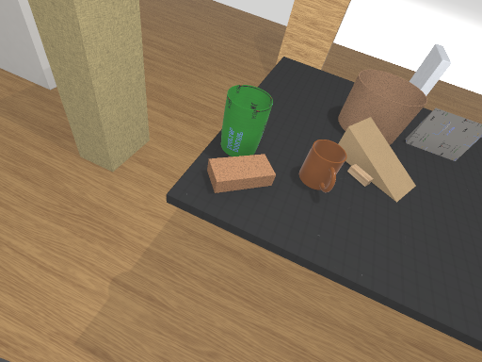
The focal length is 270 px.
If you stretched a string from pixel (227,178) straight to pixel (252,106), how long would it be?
206 mm
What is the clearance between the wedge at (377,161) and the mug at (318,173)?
92 mm
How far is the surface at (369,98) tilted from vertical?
2°
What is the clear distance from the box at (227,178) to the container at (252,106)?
24 mm
